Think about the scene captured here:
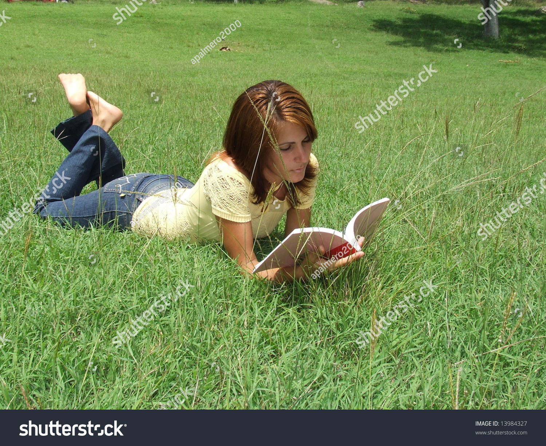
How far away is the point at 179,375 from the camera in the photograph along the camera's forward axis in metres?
1.66

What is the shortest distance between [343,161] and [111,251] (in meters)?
2.29

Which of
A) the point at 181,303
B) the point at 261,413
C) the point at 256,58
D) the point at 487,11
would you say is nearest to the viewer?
the point at 261,413

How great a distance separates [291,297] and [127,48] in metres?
16.3

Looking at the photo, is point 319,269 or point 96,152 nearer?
point 319,269

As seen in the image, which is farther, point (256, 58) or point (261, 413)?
point (256, 58)

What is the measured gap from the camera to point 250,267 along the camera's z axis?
2186mm

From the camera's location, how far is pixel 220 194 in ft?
7.28

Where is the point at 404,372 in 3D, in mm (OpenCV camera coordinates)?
(460, 521, 1742)

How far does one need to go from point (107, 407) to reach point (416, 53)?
19813 millimetres

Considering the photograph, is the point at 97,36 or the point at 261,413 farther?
the point at 97,36

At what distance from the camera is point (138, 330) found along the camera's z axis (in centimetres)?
180

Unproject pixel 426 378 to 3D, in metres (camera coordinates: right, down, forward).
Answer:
(0.52, 0.52, 1.68)

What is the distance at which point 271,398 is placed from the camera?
1576 millimetres

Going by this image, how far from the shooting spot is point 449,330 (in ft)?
6.19

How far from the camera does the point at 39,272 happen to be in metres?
2.18

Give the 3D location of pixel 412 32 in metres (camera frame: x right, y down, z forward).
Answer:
(6.44, -8.74, 22.94)

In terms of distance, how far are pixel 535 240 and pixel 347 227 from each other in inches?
54.3

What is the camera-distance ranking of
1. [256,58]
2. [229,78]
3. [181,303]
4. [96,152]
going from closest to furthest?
[181,303], [96,152], [229,78], [256,58]

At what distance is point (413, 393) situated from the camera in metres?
1.62

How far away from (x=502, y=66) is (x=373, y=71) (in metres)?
5.73

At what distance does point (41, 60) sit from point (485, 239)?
41.7 feet

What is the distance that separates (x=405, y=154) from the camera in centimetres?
444
